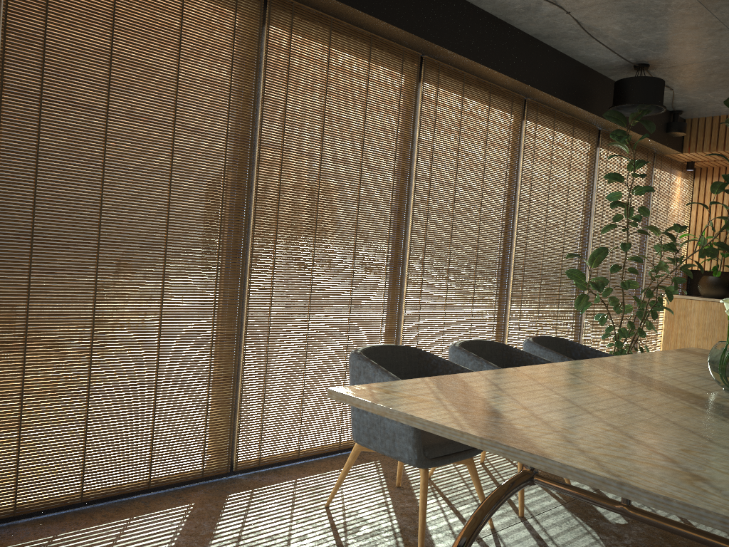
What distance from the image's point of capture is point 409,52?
4.83 m

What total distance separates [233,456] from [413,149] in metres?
2.64

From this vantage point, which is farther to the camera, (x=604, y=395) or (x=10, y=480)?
(x=10, y=480)

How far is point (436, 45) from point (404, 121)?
1.94 ft

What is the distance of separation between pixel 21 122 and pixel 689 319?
8017 millimetres

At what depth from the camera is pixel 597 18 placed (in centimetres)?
503

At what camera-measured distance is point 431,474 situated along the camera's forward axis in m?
4.27

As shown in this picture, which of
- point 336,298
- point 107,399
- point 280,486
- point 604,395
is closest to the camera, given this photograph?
point 604,395

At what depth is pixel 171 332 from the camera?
366 centimetres

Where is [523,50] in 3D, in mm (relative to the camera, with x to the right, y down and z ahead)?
(1370, -1915, 5434)

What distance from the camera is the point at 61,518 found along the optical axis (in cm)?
325

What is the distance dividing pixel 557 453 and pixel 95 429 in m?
2.55

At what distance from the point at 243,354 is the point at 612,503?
2.37m

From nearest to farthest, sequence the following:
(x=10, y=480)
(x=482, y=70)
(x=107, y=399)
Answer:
(x=10, y=480), (x=107, y=399), (x=482, y=70)

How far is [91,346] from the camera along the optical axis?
3.35 meters

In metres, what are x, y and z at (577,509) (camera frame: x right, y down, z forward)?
(1.32, 1.47, 3.93)

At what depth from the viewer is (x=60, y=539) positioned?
3.03 metres

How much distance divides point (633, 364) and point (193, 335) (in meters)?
2.69

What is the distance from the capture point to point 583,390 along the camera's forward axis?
290 centimetres

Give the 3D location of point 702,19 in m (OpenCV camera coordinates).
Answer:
(2.61, -1.96, 4.89)

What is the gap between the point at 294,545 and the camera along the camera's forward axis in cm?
316

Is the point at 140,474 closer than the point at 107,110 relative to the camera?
No

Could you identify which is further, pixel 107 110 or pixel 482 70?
pixel 482 70
